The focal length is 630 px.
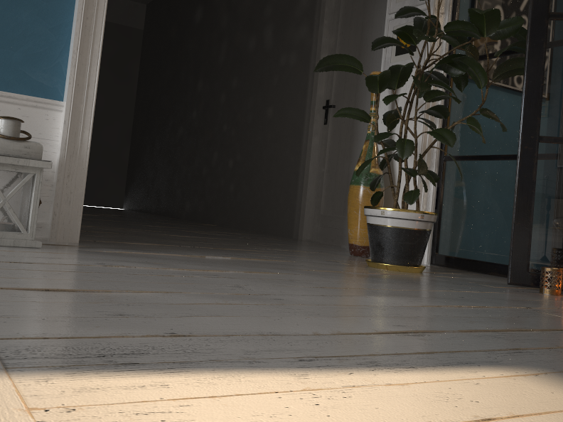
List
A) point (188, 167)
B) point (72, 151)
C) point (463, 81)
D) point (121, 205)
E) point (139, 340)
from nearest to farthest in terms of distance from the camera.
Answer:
point (139, 340)
point (72, 151)
point (463, 81)
point (188, 167)
point (121, 205)

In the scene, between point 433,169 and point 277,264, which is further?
point 433,169

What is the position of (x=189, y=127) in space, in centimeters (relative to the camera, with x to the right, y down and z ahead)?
(-107, -97, 722)

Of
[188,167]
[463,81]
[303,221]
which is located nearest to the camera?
[463,81]

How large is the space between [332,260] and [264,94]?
2.94 metres

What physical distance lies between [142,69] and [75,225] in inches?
258

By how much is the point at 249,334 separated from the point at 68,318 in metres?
0.33

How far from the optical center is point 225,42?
662 cm

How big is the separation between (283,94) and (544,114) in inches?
120

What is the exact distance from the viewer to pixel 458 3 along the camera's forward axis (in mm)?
3776

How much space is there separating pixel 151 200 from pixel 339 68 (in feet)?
16.9

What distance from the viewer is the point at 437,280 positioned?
9.22 feet

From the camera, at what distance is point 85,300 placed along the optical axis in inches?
53.4

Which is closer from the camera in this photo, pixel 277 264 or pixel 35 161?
pixel 35 161

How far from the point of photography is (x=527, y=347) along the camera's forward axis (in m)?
1.37

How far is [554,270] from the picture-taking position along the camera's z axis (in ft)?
8.65

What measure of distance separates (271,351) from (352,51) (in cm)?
422

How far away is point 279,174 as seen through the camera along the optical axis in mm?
5491

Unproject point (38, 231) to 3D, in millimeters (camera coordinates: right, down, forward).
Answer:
(-1022, 88, 2611)

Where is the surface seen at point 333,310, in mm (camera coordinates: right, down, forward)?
(129, 246, 1595)

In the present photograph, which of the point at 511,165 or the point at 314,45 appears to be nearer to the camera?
the point at 511,165

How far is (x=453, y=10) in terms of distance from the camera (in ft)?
12.5

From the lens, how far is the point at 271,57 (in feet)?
19.0
